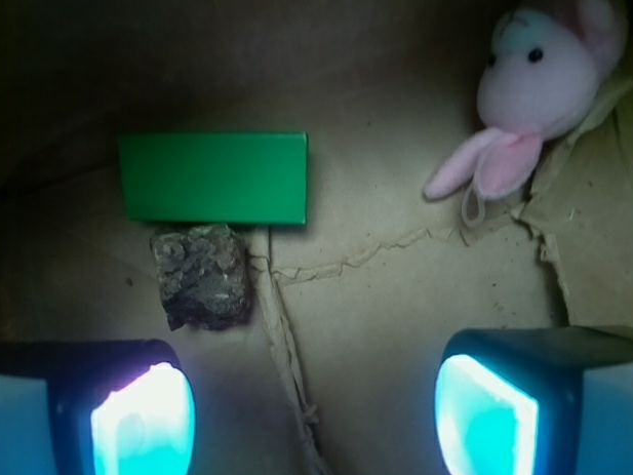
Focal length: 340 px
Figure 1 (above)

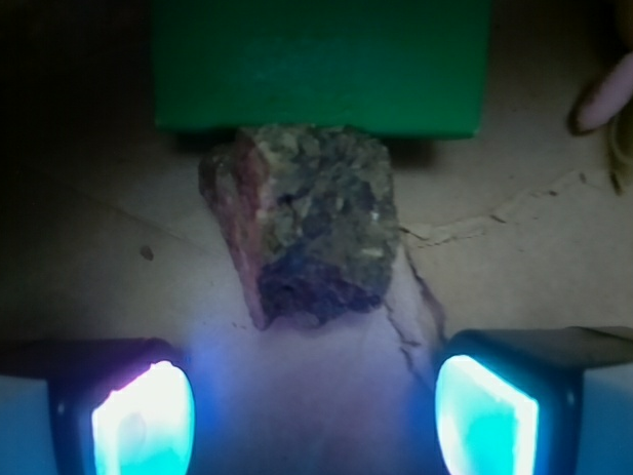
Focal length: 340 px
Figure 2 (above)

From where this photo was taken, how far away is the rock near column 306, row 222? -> around 6.3 cm
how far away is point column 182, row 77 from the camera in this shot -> around 7.6 cm
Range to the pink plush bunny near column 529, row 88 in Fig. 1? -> around 11.0 cm
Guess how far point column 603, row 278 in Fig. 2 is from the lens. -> around 9.1 cm
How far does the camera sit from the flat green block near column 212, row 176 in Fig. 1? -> around 13.4 cm
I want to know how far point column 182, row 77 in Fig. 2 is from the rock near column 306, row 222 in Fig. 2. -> around 4.7 cm
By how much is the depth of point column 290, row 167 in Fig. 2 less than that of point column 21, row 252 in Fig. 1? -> 9.7 cm
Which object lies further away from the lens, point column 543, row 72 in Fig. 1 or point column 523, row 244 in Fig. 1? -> point column 523, row 244 in Fig. 1
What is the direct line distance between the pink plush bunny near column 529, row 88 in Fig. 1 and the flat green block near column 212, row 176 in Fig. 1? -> around 11.8 cm
